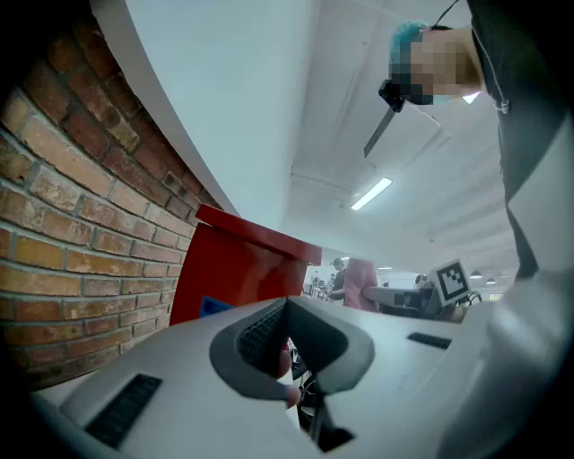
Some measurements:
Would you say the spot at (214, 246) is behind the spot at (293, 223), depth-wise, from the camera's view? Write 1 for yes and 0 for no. 0
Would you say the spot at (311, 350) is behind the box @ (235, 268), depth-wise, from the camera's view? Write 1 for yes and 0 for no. 0
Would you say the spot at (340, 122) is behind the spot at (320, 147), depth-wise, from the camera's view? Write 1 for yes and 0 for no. 0
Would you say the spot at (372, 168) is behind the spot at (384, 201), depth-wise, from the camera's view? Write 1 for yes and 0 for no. 0
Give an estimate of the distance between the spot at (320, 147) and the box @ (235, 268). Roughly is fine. 2.5 meters.
